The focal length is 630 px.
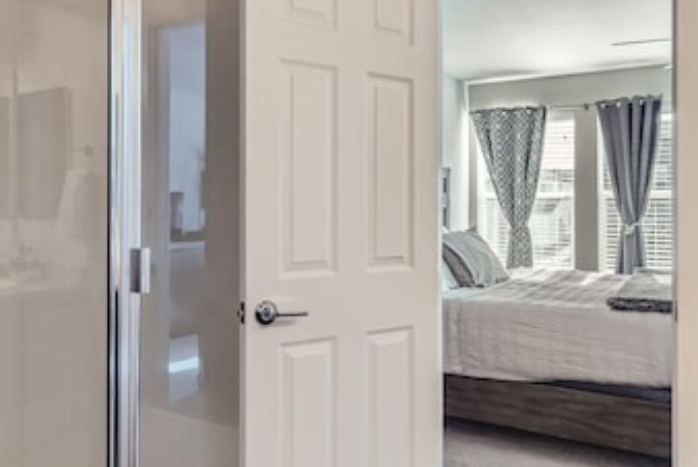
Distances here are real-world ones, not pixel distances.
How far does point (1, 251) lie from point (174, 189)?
0.48 meters

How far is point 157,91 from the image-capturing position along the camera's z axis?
1.70 meters

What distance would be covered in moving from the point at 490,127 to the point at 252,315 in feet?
17.5

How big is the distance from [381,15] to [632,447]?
2.44 meters

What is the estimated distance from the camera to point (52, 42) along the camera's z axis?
1.59 metres

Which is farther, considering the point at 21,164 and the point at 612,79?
the point at 612,79

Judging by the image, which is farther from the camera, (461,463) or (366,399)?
(461,463)

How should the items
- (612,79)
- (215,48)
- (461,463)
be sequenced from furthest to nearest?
(612,79), (461,463), (215,48)

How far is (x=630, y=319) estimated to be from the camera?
323 centimetres

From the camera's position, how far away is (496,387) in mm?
3451

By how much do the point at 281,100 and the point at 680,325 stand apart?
1246 mm

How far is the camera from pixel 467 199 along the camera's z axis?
21.9 ft

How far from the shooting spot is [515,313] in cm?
345

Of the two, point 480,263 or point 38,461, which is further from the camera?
point 480,263

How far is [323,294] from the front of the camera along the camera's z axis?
1782 millimetres

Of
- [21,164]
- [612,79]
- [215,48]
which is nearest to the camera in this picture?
[21,164]

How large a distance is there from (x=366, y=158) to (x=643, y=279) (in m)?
3.21

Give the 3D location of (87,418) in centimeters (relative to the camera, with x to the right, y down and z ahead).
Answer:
(-68, 48, 160)

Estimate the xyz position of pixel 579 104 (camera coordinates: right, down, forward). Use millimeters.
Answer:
(2228, -1265, 6273)

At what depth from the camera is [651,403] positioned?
3.11 metres

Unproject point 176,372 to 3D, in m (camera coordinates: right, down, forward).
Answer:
(-0.51, 0.40, 1.82)

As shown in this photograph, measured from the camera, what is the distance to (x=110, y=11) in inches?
59.8

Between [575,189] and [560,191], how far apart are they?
0.14 m
